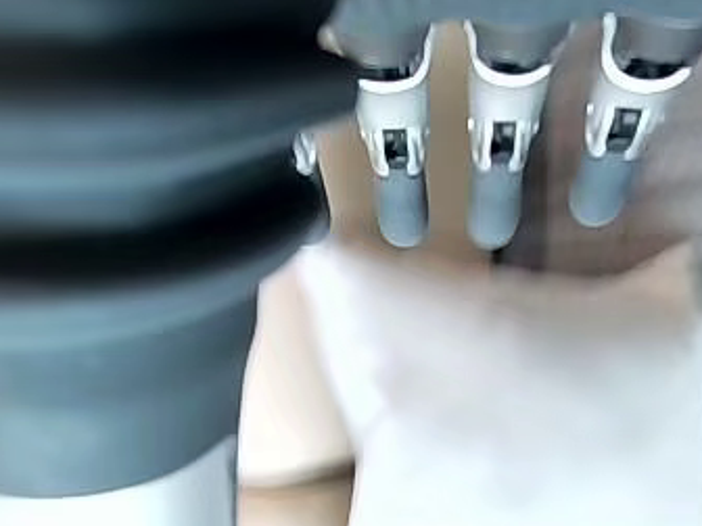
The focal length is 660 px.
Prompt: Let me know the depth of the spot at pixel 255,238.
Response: about 5.9 cm

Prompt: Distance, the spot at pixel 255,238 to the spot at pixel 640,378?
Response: about 49.5 cm

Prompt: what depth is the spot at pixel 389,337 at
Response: about 41.0 cm

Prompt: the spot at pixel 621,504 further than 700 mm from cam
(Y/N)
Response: N

